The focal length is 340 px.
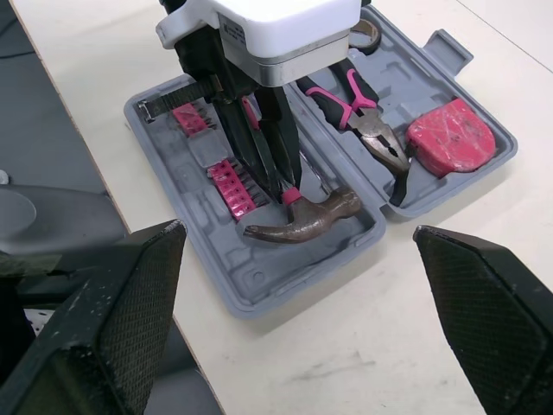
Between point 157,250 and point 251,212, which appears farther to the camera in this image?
point 251,212

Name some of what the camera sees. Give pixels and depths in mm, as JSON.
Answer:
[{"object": "tape roll", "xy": [366, 34], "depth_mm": 311}, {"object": "pliers", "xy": [363, 121], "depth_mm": 265}, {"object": "pink tape measure", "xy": [450, 137], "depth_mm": 253}]

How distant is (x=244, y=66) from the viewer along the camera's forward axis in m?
0.134

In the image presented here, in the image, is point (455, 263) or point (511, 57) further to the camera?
point (511, 57)

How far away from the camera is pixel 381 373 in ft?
0.679

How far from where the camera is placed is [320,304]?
0.223m

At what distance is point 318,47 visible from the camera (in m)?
0.123

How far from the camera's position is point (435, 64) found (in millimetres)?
282

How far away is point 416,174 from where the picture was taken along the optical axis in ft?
0.841

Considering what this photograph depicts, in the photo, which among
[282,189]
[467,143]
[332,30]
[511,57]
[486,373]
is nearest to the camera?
[486,373]

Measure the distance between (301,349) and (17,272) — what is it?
0.299 m

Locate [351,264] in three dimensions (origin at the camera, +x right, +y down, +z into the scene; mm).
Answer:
(51, 38, 232)

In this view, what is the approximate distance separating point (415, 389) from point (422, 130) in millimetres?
181

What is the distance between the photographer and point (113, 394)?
0.198 feet

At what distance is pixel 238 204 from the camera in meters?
0.236

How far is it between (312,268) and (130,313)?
16.2cm

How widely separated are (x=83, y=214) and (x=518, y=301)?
42.5cm

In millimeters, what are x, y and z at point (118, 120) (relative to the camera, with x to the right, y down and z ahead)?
(-136, -76, 287)
